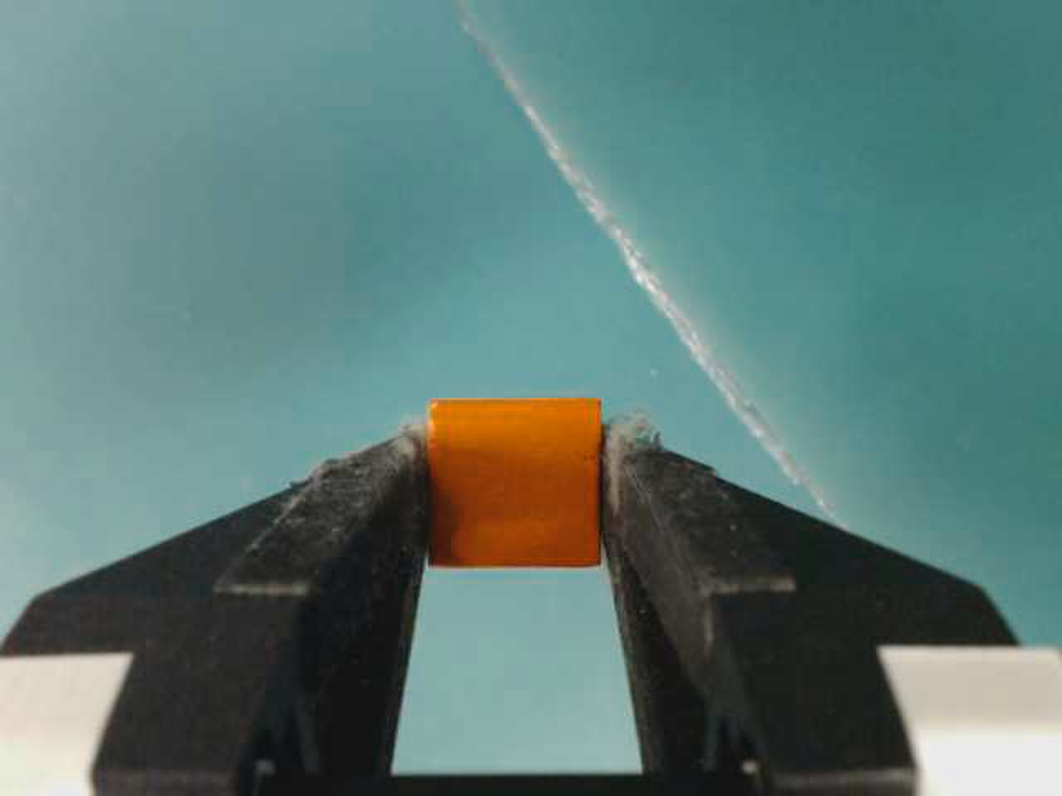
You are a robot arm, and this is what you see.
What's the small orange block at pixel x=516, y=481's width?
0.022m.

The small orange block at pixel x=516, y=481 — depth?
0.142m.

